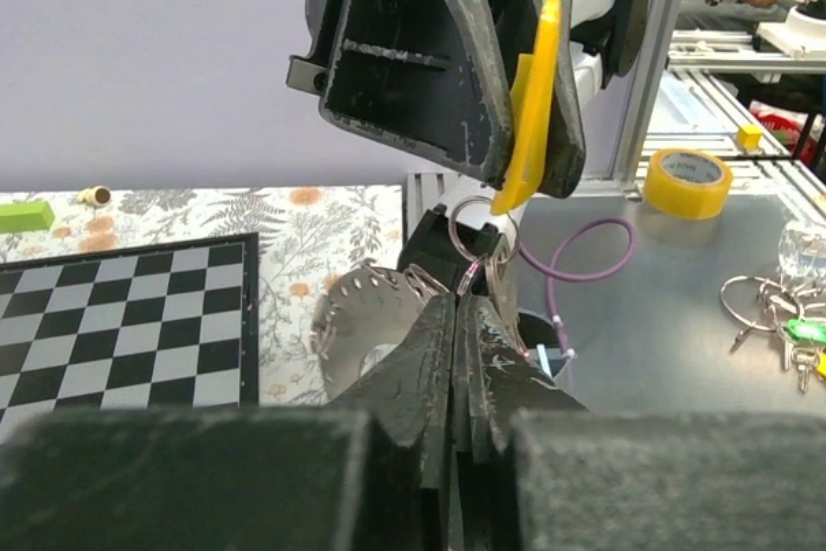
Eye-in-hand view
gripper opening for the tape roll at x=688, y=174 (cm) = 10.3
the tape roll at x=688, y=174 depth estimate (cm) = 76.0
